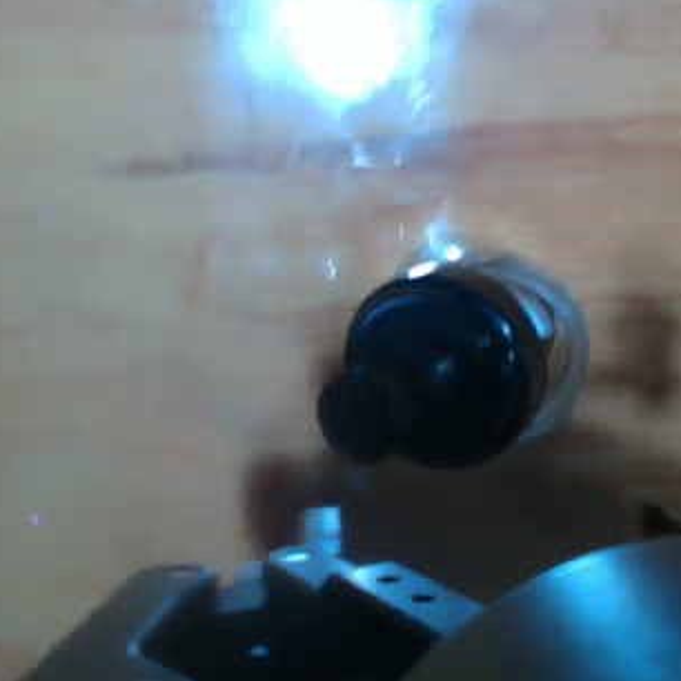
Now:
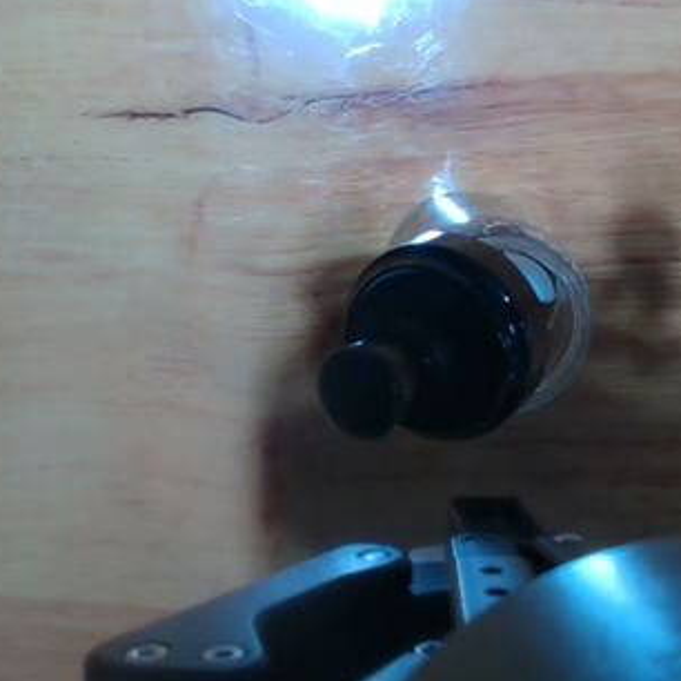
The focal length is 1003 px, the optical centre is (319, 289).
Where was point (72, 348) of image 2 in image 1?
[75, 399]
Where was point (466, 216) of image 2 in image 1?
[462, 252]
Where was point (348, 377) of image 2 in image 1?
[347, 402]
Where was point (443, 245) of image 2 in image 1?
[441, 275]
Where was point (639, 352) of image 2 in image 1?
[639, 391]
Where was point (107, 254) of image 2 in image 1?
[110, 305]
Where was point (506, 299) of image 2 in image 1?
[504, 327]
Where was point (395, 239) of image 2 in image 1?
[392, 279]
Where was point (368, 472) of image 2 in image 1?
[372, 519]
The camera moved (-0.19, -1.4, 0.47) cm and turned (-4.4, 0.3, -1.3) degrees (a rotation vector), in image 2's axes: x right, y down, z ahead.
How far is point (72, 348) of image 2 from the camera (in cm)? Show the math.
In image 1: (75, 399)
Lens distortion: small
Corrected for the turn = (75, 399) rotated by (4.4, -0.3, 1.3) degrees = (69, 316)
Disparity in y = 316 - 348 = -32 px
Pixels from centre = 316 - 289 = 27 px
Depth = (focal length * move down - pixels from centre * move ahead) / disparity = (1003 * (-1.4) - 27 * 0.47) / (-32) = (-1404.2 - 12.69) / (-32) = -1416.89 / (-32) = 44.3 cm
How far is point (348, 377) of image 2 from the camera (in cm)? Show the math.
In image 1: (347, 402)
Lens distortion: small
Corrected for the turn = (347, 402) rotated by (4.4, -0.3, 1.3) degrees = (340, 325)
Disparity in y = 325 - 377 = -52 px
Pixels from centre = 325 - 289 = 36 px
Depth = (focal length * move down - pixels from centre * move ahead) / disparity = (1003 * (-1.4) - 36 * 0.47) / (-52) = (-1404.2 - 16.92) / (-52) = -1421.12 / (-52) = 27.3 cm
